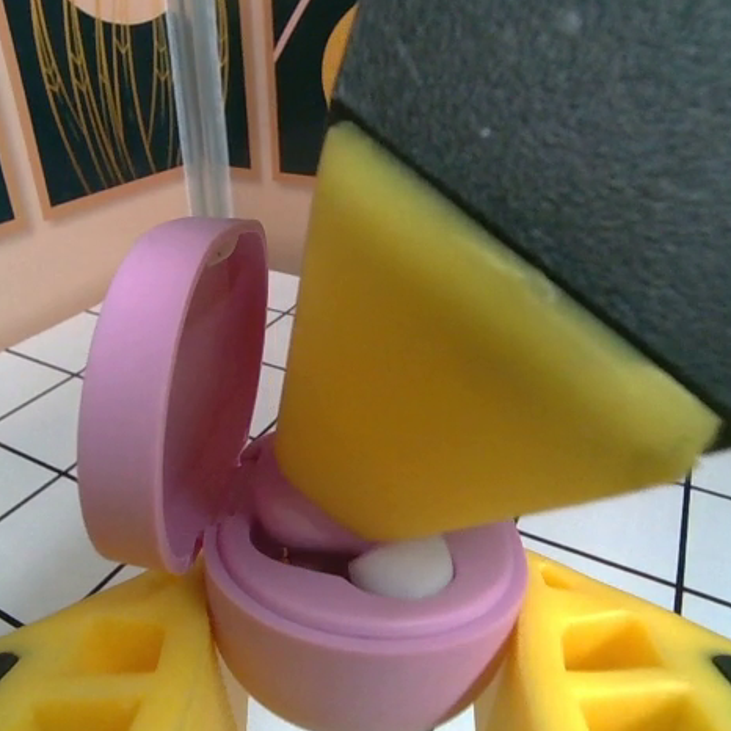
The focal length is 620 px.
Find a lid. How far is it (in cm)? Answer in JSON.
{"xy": [178, 342], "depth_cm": 5.8}
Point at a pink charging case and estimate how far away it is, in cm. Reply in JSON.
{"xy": [341, 658], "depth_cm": 6.0}
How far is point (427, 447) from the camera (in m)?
0.05
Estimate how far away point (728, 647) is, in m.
0.06
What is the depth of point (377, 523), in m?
0.06
